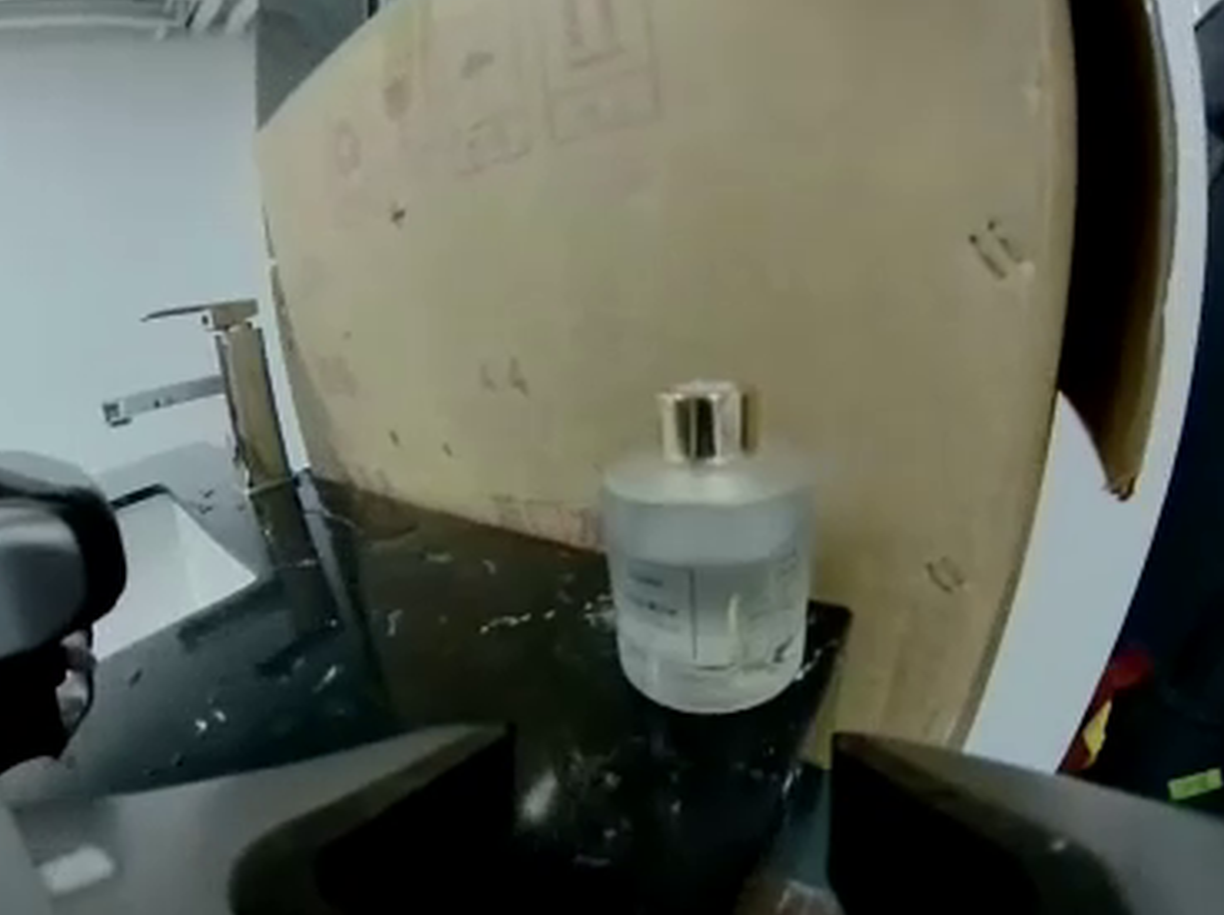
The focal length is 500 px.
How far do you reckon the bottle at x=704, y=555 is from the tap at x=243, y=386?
Approx. 45.1 centimeters.

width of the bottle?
Approx. 6.0 centimeters.

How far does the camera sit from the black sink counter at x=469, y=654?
Approx. 18.7 centimeters.

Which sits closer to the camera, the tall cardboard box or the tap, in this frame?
The tall cardboard box.

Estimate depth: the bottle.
Approx. 13.2 centimeters.

